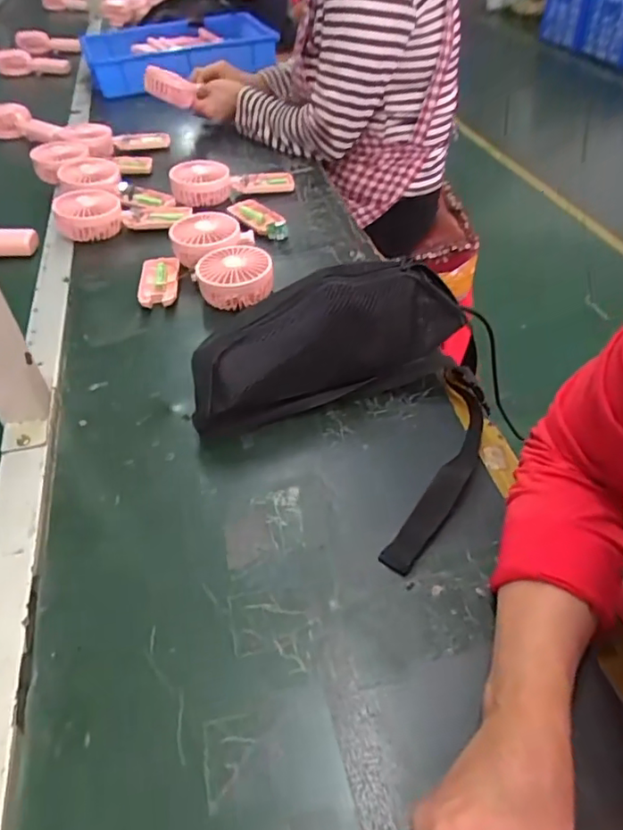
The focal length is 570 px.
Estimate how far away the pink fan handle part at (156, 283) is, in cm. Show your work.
Opposite edges: (163, 257), (164, 307)
Actual span ≈ 6.3 cm
Span in pixels = √((164 - 163)² + (307 - 257)²) = 50 px
Depth = focal length × actual span / span in pixels = 570 × 6.3 / 50 = 71.8 cm
